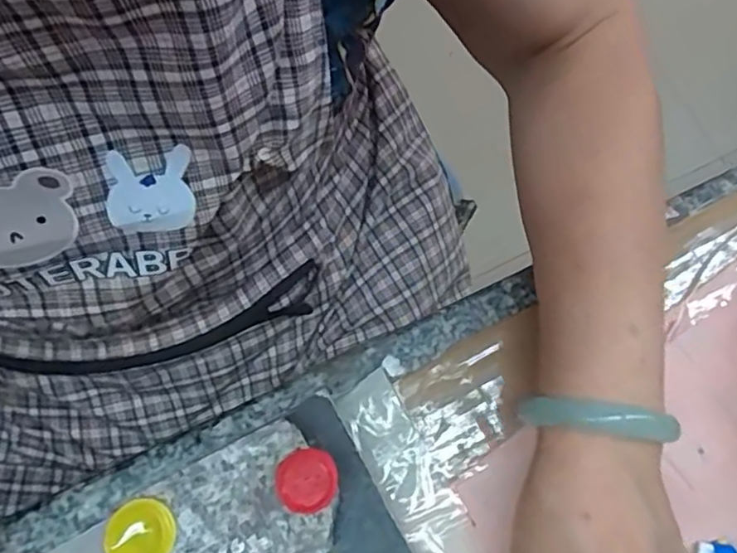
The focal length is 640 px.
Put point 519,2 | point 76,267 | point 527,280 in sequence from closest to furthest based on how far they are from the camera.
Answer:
point 76,267 < point 519,2 < point 527,280

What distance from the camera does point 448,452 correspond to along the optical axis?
331mm

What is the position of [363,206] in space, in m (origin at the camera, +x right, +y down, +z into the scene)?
(-0.003, -0.048, 0.430)

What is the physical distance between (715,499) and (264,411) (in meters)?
0.23

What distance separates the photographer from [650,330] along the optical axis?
275 millimetres

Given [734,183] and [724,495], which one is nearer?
[724,495]

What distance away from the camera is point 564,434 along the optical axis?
10.40 inches

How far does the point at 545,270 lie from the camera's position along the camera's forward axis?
1.013ft

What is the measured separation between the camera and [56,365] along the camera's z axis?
0.39 m

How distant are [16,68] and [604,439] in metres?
0.25

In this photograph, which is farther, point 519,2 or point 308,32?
point 519,2

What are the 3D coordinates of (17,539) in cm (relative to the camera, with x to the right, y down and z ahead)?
(-16.7, 12.5, 32.9)

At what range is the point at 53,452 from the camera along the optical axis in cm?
44.5

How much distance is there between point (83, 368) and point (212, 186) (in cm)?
18.8

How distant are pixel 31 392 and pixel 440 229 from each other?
28.7cm

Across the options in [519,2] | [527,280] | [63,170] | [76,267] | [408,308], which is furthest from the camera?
[408,308]

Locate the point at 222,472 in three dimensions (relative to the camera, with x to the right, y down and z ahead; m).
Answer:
(-0.064, 0.086, 0.295)

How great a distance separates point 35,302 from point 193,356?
0.14 metres

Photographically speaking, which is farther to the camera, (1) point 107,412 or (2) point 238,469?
(1) point 107,412

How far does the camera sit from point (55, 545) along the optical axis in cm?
32.8

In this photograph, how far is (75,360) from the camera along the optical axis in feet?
1.29

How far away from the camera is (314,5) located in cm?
23.6

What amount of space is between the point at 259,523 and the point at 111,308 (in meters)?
0.11
